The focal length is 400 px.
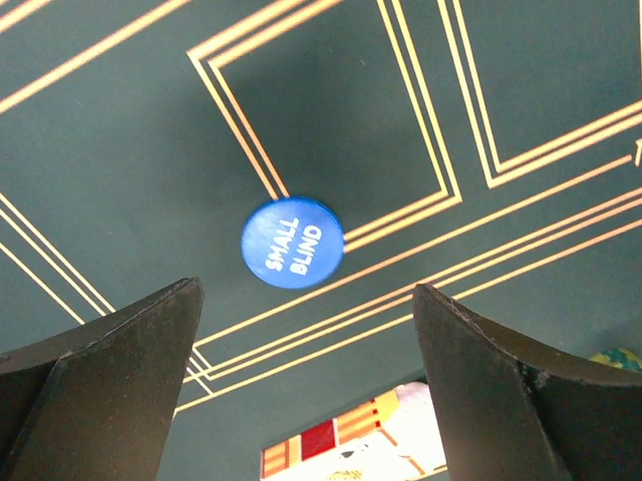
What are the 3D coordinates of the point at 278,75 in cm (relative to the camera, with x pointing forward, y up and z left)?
(15.3, 6.6, 1.6)

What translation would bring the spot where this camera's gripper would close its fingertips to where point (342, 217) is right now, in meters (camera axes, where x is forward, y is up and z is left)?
(0.037, 0.030, -0.016)

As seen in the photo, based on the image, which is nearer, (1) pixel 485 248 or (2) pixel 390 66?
(2) pixel 390 66

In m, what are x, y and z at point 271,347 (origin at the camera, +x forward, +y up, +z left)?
(0.223, -0.058, 0.027)

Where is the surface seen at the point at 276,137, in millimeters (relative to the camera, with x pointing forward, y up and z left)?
(165, 45, 18)

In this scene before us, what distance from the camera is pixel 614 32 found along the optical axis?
0.154m

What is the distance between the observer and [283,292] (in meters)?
0.205

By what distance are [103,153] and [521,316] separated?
22.9 centimetres

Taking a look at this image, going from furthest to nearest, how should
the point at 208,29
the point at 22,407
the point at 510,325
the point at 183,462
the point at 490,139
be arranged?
the point at 183,462 > the point at 510,325 > the point at 490,139 > the point at 208,29 > the point at 22,407

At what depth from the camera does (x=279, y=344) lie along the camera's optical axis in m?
0.223

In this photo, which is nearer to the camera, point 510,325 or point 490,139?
point 490,139

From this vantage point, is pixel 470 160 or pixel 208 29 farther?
pixel 470 160

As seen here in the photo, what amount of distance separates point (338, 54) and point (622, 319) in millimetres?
225

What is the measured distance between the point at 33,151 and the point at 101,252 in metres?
0.051

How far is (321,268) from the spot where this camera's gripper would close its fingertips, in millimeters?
46

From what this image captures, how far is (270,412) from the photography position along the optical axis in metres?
0.252

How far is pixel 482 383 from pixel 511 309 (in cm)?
15.4

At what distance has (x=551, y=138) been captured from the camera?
6.84 inches

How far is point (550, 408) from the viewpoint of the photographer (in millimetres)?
61

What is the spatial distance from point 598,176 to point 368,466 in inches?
8.38

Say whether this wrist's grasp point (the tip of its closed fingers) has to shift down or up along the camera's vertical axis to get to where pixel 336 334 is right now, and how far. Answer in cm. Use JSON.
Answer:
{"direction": "down", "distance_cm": 3.3}

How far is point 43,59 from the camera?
0.144 metres

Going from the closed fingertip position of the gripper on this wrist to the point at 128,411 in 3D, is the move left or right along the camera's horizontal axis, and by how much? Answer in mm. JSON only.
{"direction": "left", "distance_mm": 42}

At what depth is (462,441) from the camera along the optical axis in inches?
3.86

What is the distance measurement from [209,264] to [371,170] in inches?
3.54

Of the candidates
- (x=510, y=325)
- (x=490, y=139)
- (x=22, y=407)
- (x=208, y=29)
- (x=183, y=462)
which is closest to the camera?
(x=22, y=407)

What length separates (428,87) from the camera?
0.523ft
